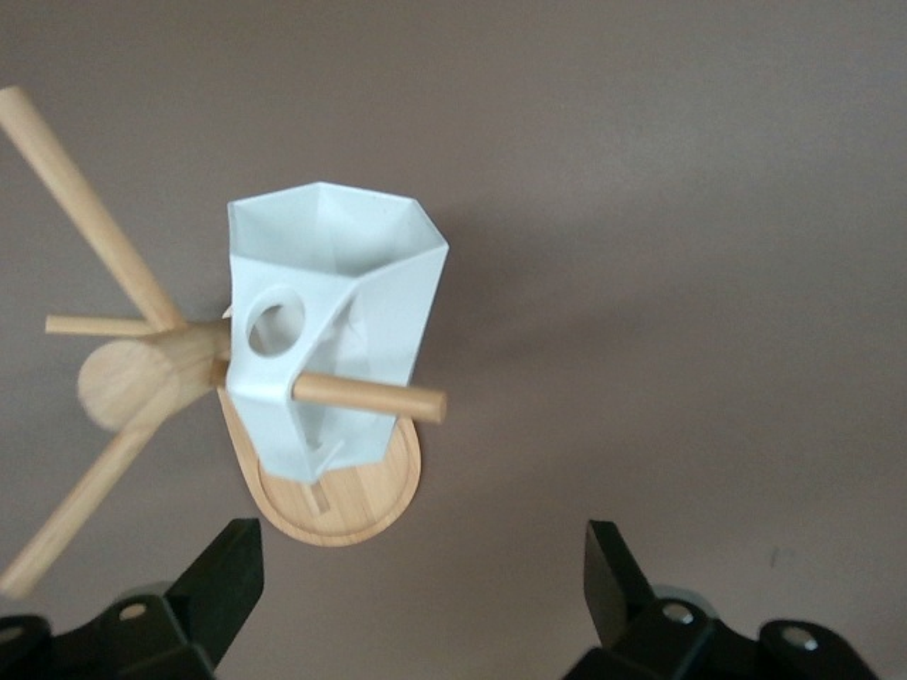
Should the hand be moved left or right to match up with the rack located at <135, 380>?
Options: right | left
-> left
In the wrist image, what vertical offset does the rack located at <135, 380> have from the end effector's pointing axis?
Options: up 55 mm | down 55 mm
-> up 55 mm
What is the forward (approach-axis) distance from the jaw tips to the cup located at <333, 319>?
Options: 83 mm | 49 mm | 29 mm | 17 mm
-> 17 mm
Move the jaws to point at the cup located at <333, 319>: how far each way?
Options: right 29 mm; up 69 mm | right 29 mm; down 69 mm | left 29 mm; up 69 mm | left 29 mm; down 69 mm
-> left 29 mm; up 69 mm
